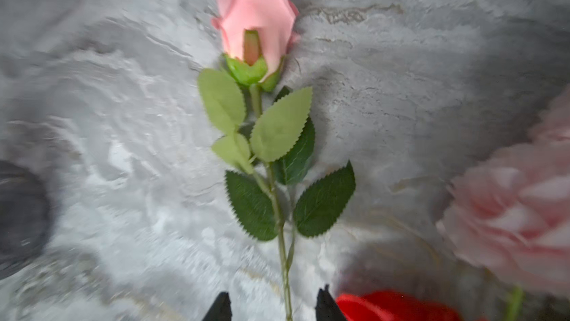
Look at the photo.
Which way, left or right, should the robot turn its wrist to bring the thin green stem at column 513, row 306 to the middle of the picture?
right
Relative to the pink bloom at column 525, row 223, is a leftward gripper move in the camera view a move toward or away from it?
away from
